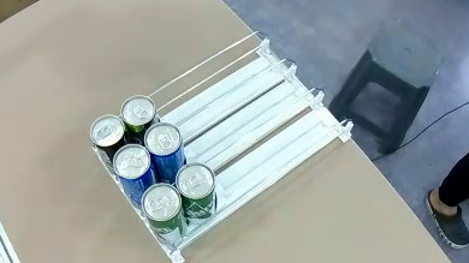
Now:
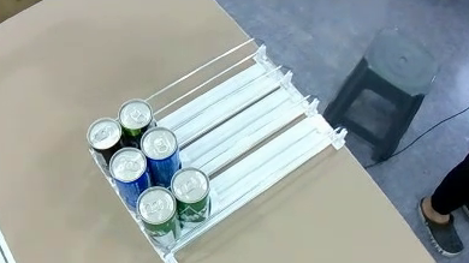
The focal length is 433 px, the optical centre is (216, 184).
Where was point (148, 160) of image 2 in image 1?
[152, 156]
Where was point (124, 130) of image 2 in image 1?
[127, 126]
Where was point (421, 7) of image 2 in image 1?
out of view
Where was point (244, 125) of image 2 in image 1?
[249, 119]
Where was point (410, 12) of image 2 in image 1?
[413, 4]
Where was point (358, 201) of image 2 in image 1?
[366, 194]
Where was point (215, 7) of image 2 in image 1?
[217, 2]
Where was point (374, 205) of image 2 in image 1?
[382, 198]
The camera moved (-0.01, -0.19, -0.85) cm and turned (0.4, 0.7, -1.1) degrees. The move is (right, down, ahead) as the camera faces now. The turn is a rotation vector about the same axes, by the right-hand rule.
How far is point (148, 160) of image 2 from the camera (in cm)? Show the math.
Same point in image 1: (152, 156)
Lens distortion: small
With the camera's turn undone = (152, 156) rotated by (-0.4, -0.7, 1.1) degrees = (147, 158)
Parallax in y = 158 − 160 = -2 px, too small to triangulate
Depth by eye ≈ 60.0 cm
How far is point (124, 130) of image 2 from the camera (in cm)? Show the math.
Same point in image 1: (127, 126)
Lens distortion: small
With the camera's turn undone = (127, 126) rotated by (-0.4, -0.7, 1.1) degrees = (123, 127)
Parallax in y = 127 − 130 = -3 px, too small to triangulate
Depth by eye ≈ 63.4 cm
